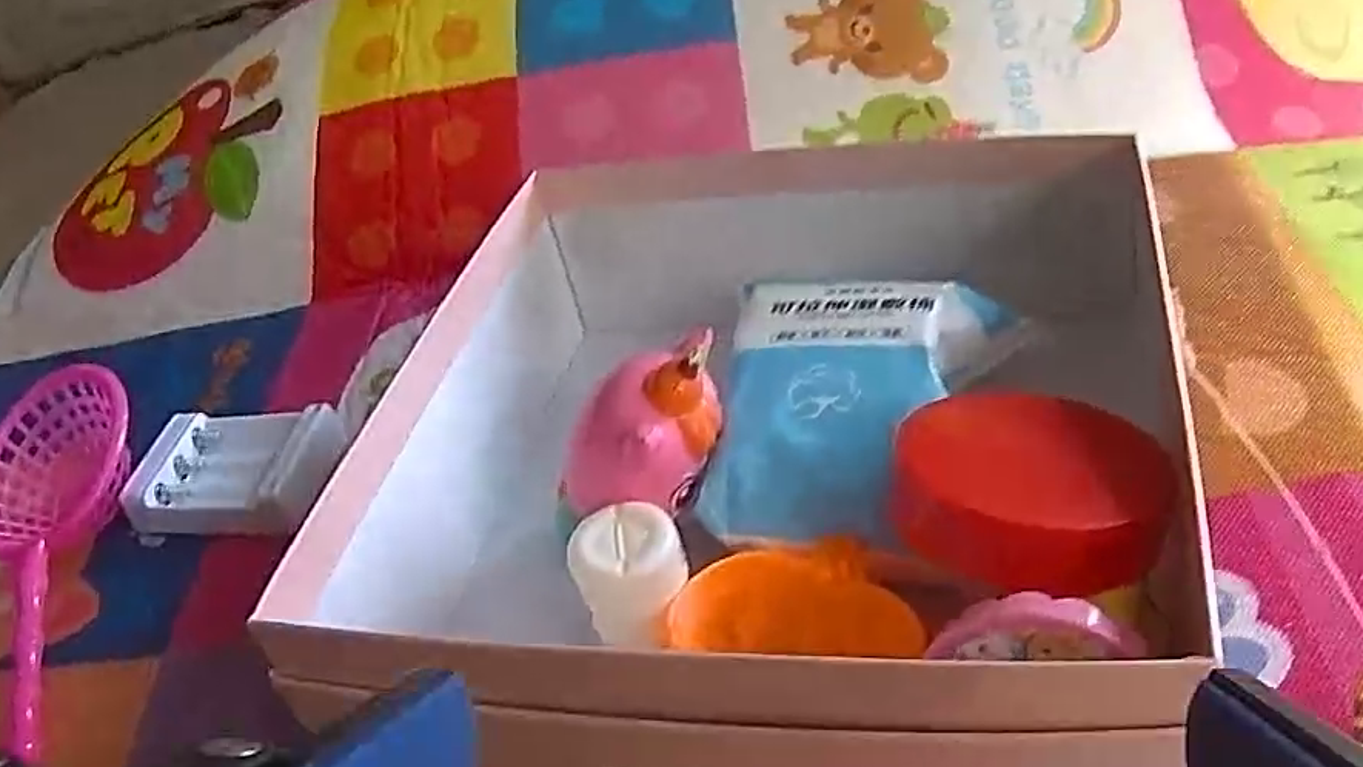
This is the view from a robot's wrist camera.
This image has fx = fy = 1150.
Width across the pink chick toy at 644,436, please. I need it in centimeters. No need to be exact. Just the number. 4
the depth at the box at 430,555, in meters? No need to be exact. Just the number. 0.29
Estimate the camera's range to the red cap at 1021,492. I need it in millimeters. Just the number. 236
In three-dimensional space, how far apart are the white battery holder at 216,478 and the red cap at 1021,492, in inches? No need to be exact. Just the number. 11
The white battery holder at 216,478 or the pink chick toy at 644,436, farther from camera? white battery holder
